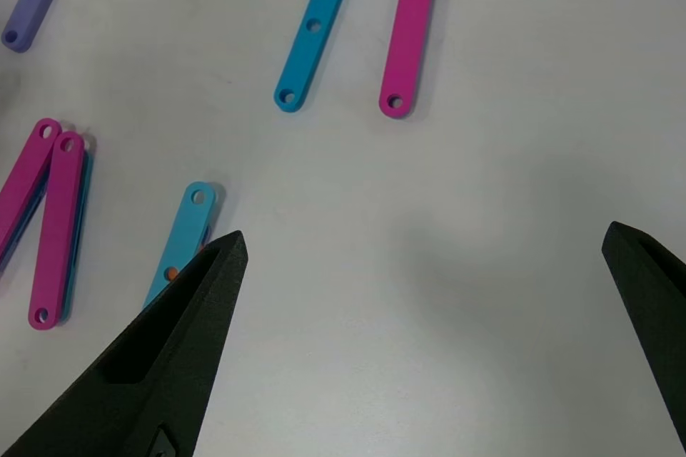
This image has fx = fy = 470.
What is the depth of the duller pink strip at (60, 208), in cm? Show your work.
Real size ≈ 12.9 cm
Endpoints: (43, 330), (72, 132)
Size in the image = sqrt((72 - 43)^2 + (330 - 132)^2) = 200 px
Depth = focal length * real size / size in the image = 470 * 12.9 / 200 = 30.3 cm
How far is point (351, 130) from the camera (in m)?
0.291
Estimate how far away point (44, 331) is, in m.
0.298
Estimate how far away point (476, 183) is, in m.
0.275
